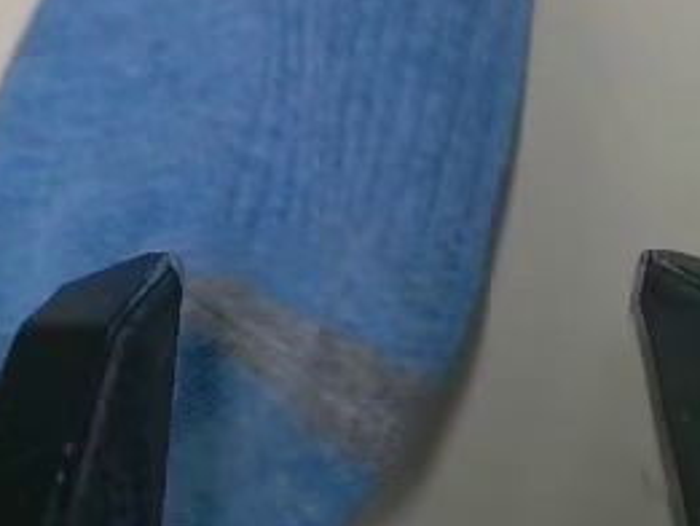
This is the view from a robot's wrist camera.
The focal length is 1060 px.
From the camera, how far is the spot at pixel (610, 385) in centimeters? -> 10.4 cm
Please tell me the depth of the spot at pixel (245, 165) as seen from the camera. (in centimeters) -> 10.8 cm
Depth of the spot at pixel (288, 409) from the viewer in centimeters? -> 9.9 cm
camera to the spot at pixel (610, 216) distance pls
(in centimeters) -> 11.1 cm
